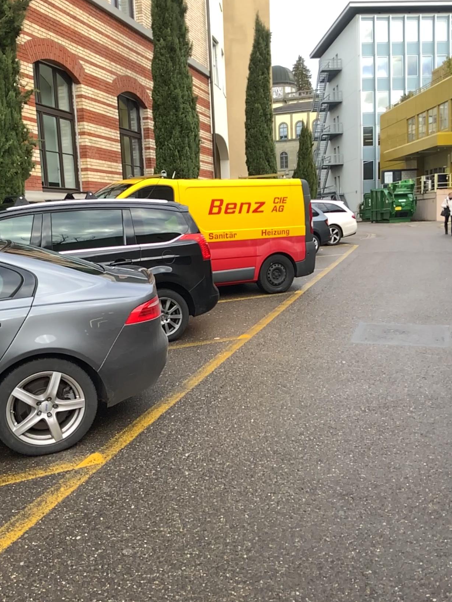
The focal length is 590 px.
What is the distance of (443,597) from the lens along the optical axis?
2.30 meters

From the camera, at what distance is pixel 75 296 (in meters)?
3.93

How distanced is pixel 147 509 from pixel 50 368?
1.16m

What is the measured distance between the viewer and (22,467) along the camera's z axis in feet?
11.7

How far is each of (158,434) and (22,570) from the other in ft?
4.94

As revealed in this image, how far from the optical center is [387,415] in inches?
164

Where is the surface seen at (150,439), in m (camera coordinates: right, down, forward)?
(-0.50, 0.92, 3.91)

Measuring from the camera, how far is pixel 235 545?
8.83 feet

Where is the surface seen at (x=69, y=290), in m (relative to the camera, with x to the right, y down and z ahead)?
(-1.07, -0.07, 4.05)

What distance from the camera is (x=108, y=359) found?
3880 mm

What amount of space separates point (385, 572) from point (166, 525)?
104 centimetres

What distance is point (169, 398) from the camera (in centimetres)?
469

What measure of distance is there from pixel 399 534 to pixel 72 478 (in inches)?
71.6

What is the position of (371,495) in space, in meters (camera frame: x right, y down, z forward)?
(0.76, 1.02, 3.09)

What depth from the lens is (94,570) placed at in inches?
101

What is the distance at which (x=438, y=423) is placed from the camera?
3971 mm
